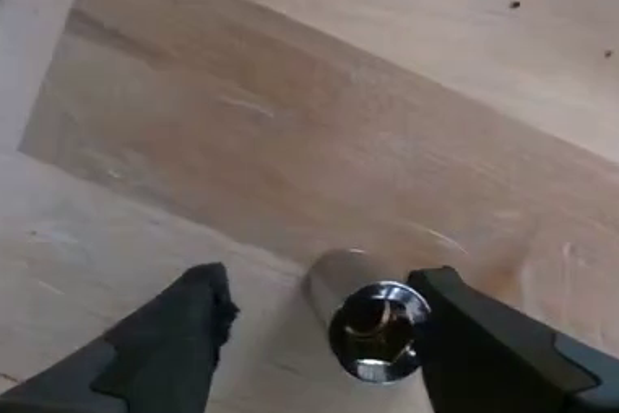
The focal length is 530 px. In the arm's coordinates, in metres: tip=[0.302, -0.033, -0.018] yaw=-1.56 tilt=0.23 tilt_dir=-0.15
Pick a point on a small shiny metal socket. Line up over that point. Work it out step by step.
Small shiny metal socket: pixel (376, 332)
Where the gripper would land: (320, 287)
Offset right in the picture ~ 0.006 m
Offset up in the picture ~ 0.000 m
Picture right, in the arm's axes = (cos(yaw), sin(yaw)) = (cos(-1.56), sin(-1.56)) = (0.011, -1.000)
Picture up, in the arm's axes = (-sin(yaw), cos(yaw)) = (1.000, 0.011)
Move = offset right * picture right + offset up * picture up = 0.006 * (0.011, -1.000) + 0.000 * (1.000, 0.011) = (0.000, -0.006) m
New position = tip + move = (0.302, -0.033) + (0.000, -0.006) = (0.302, -0.039) m
Length of the move = sqrt(0.000**2 + (-0.006)**2) = 0.006 m
Lined up before moving (within 0.02 m)? 0.006 < 0.02, so yes
